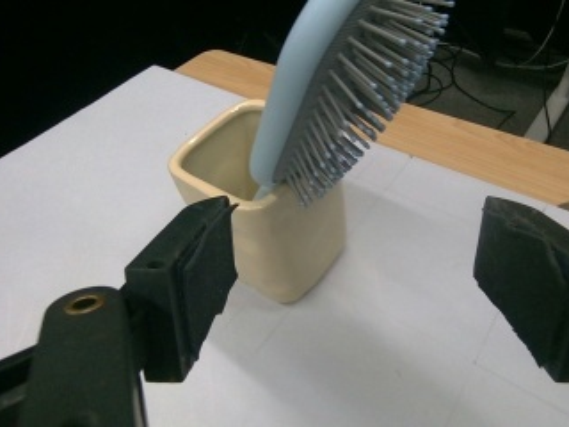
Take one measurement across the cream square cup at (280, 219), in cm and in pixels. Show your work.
Physical size ≈ 12.3 cm
Opposite edges: (206, 127), (323, 273)
Size in pixels = √((323 - 206)² + (273 - 127)²) = 187 px
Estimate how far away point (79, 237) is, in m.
0.339
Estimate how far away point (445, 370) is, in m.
0.234
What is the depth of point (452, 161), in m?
0.380
